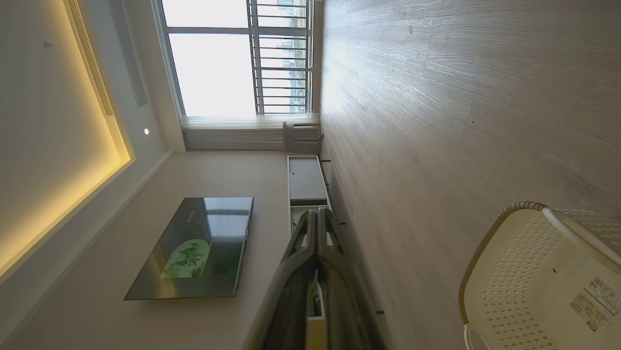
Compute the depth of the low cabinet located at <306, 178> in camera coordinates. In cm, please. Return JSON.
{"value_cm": 248}
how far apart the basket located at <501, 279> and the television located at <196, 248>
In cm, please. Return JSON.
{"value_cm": 228}
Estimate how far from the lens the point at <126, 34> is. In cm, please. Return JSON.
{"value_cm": 341}
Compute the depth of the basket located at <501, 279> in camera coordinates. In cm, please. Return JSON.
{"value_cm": 44}
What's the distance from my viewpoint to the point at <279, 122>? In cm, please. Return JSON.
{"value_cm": 396}
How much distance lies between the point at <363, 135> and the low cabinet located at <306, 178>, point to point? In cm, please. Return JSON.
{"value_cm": 92}
